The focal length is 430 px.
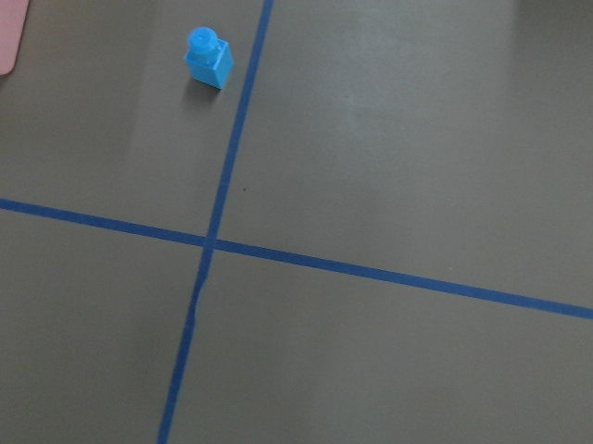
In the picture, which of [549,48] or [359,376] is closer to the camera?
[359,376]

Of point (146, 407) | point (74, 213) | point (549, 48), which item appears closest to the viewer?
point (146, 407)

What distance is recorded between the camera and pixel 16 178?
0.414 metres

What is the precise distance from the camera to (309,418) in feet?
1.247

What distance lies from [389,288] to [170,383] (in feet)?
0.710

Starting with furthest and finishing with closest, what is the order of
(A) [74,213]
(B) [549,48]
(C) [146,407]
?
(B) [549,48] → (A) [74,213] → (C) [146,407]

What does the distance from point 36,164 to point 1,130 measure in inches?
2.03

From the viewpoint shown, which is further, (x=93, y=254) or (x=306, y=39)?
(x=306, y=39)

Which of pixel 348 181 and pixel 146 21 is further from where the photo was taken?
pixel 146 21

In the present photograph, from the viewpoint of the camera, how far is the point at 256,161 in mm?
418

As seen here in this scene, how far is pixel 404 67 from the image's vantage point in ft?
1.422

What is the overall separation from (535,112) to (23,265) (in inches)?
20.34

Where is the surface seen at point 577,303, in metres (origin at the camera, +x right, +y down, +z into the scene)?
(0.260, 0.077, 0.396)

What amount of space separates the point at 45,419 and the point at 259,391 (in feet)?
0.630

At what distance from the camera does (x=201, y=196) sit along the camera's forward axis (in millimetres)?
412

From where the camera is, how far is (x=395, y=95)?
0.429 metres

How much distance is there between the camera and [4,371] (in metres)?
0.386

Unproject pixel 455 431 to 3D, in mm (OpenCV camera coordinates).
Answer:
(140, 187, 379)

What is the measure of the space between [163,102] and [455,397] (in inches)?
15.46

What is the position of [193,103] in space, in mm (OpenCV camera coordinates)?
(-104, -117, 427)

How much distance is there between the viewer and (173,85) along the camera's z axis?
0.431 metres

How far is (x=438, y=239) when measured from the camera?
40.6 cm

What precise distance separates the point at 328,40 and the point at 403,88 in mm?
91
